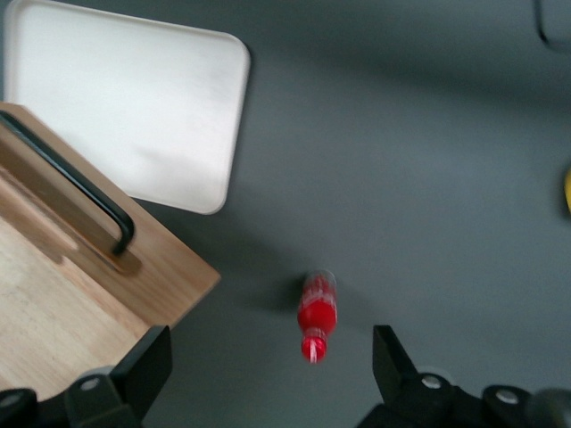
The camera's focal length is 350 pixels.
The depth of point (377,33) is 48 cm.
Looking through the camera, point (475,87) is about 48 cm away.
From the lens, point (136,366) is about 11 cm away.
